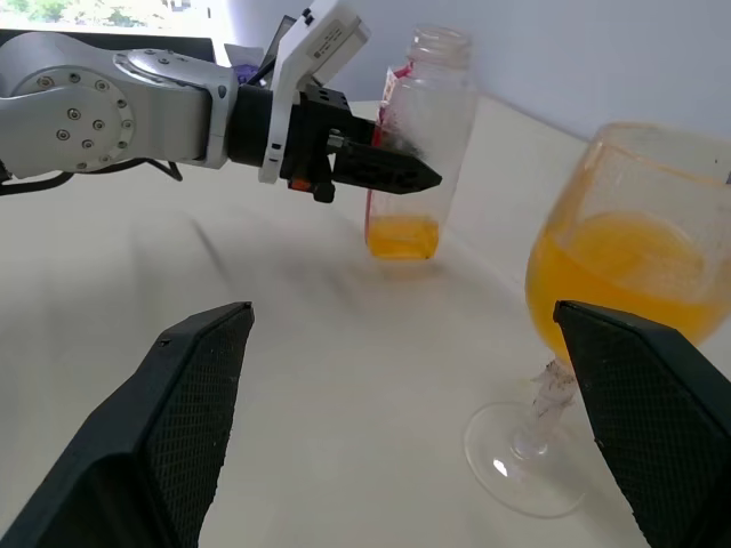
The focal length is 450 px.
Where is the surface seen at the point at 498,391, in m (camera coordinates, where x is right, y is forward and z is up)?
(0.082, 0.277, -0.072)

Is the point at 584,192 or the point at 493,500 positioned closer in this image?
the point at 584,192

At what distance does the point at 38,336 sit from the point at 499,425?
11.11 inches

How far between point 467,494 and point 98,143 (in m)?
0.263

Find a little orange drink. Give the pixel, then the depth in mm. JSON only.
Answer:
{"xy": [400, 238], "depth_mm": 344}

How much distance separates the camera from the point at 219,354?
0.082m

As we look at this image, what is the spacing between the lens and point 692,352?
0.236ft

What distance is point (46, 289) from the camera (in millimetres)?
306

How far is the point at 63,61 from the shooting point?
21.6cm

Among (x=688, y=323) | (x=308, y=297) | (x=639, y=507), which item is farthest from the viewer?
(x=308, y=297)

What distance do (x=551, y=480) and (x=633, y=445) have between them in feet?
0.603

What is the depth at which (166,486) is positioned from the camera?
0.062 m

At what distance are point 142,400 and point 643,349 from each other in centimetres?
7.7

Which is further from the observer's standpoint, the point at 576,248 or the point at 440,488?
the point at 440,488

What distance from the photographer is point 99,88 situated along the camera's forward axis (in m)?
0.225

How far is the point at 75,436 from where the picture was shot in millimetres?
60

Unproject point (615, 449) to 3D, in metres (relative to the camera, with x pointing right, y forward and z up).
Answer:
(0.046, 0.082, -0.032)

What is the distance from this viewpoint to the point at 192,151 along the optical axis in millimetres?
265
